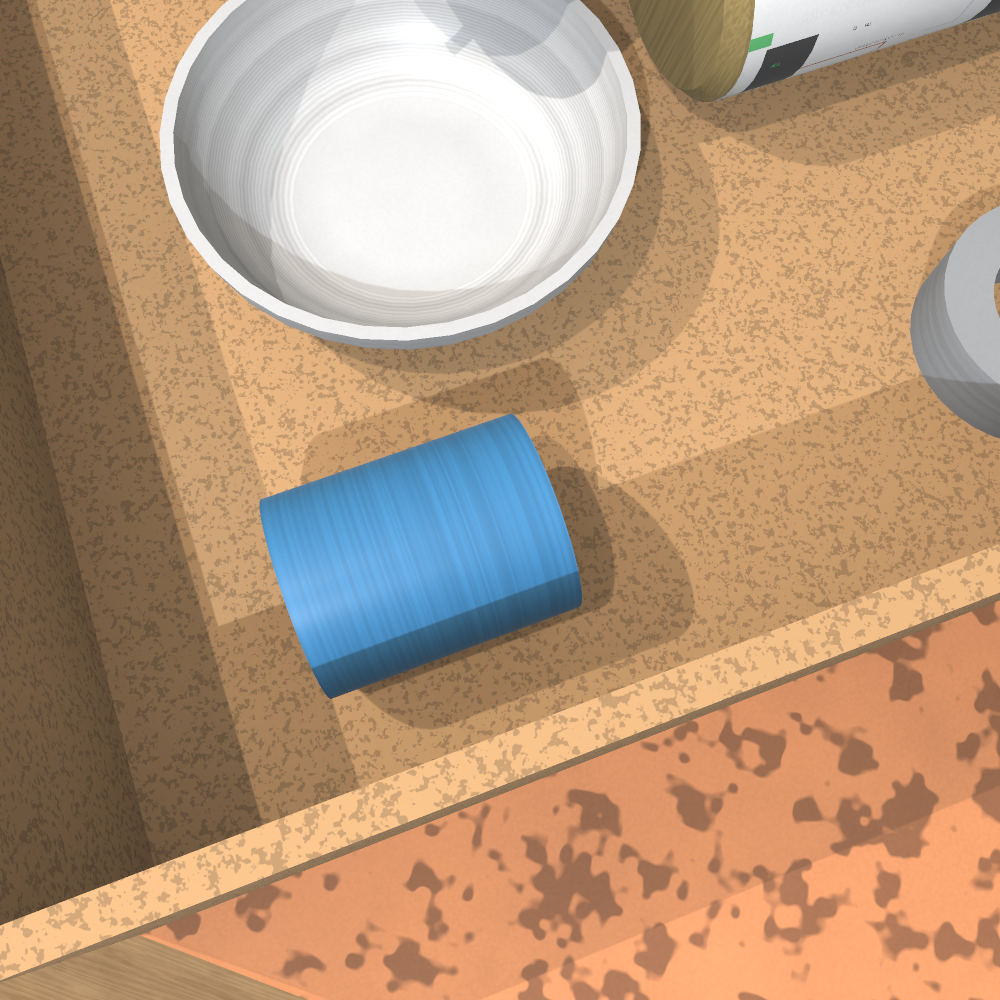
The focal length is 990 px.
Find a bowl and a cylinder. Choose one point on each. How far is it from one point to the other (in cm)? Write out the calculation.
Bowl: pixel (400, 160), depth ≈ 24.8 cm
Cylinder: pixel (421, 554), depth ≈ 17.9 cm
Offset in the image plane ≈ 9.5 cm
Depth offset = 24.8 - 17.9 = 6.9 cm
Straight-line distance = √(offset in the image plane² + depth offset²) = √(9.5² + 6.9²) = 11.7 cm
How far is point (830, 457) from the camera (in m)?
0.229
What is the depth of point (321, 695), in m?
0.212
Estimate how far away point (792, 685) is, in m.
0.216
